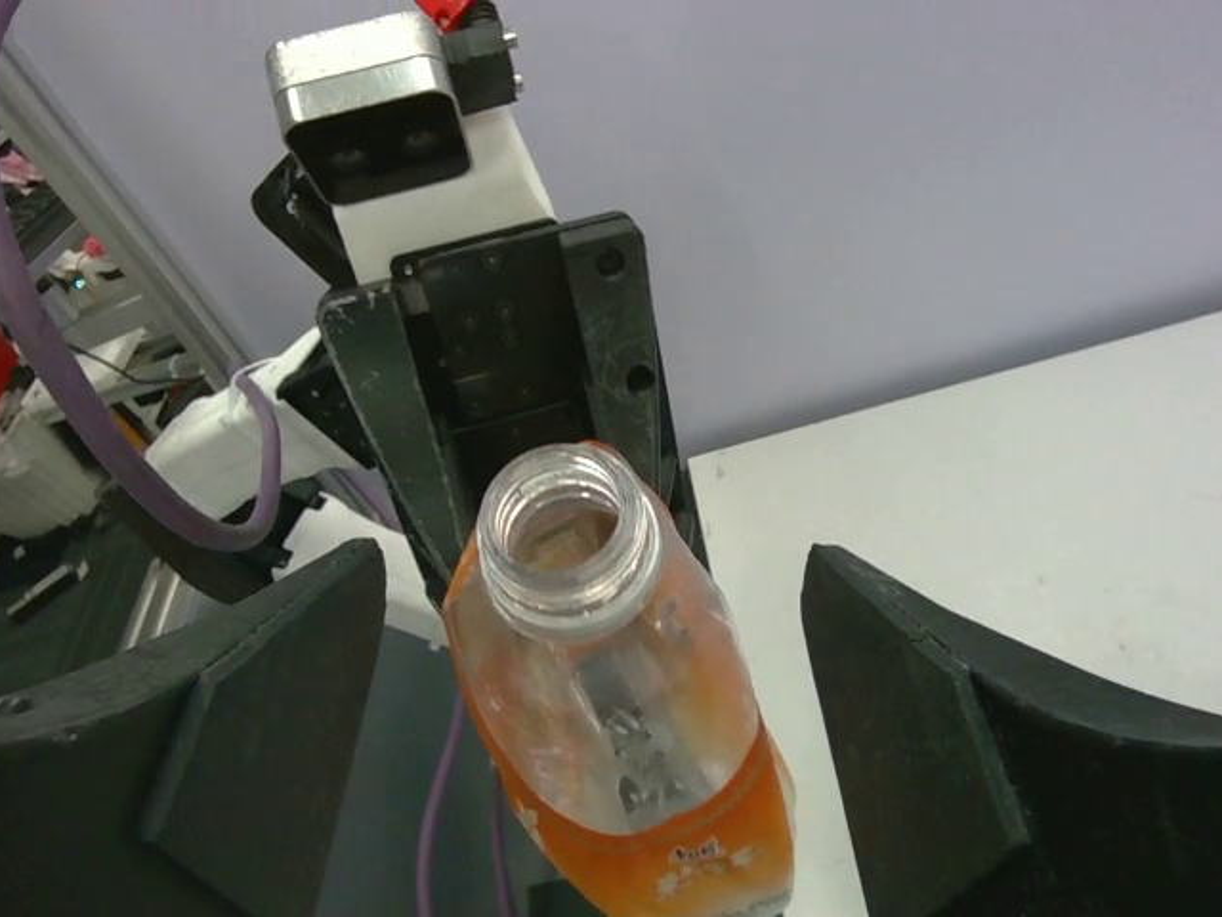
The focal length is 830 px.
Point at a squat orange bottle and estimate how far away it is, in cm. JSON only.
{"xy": [589, 629], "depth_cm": 13.8}
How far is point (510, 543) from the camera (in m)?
0.138
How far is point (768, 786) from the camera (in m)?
0.160
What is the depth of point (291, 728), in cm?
10.5
